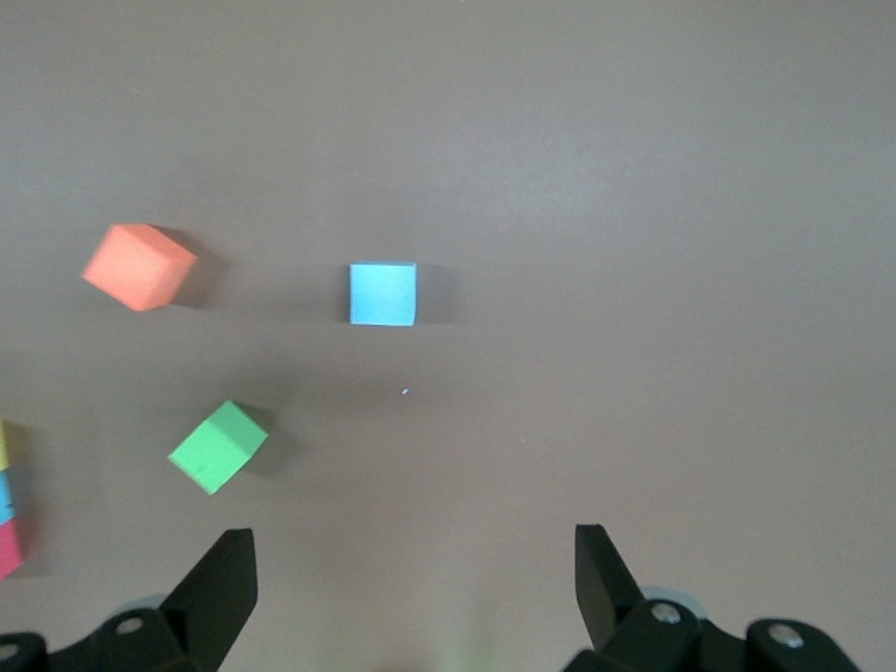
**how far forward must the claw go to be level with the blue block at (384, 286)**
That'd be 37.3 cm.

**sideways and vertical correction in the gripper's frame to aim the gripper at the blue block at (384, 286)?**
Shift 5.1 cm left and 6.7 cm up.

